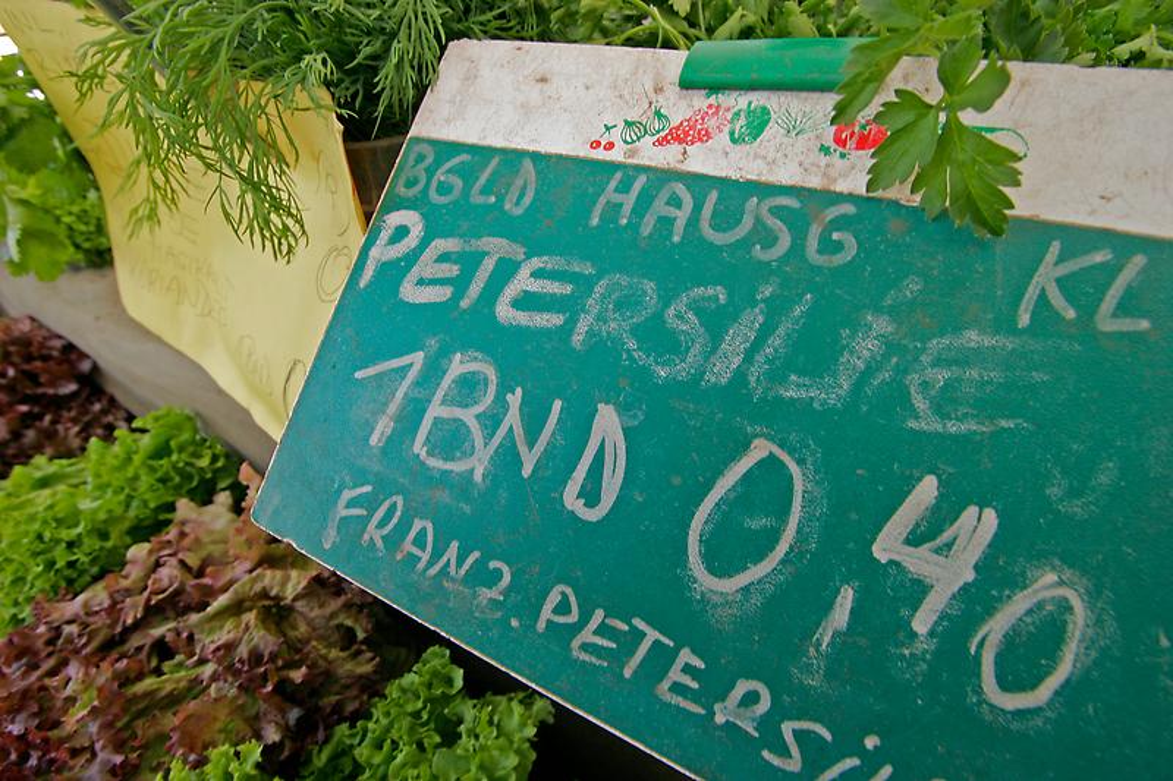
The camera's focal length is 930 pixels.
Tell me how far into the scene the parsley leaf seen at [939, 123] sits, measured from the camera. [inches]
9.8 inches
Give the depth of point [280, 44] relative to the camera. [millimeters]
361 millimeters
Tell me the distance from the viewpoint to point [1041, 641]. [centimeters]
22.9 centimeters
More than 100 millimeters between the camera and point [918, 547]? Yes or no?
Yes
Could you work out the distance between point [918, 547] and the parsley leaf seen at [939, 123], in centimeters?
11.3 centimeters
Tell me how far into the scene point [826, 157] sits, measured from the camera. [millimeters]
271 millimeters
